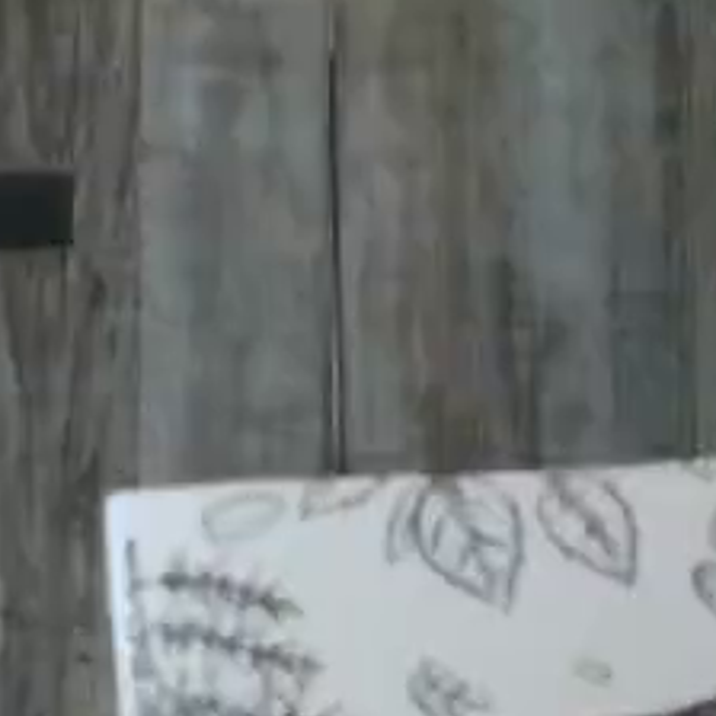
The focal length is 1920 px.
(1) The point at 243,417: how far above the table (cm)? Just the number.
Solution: 0.0
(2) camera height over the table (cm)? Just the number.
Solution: 45.5
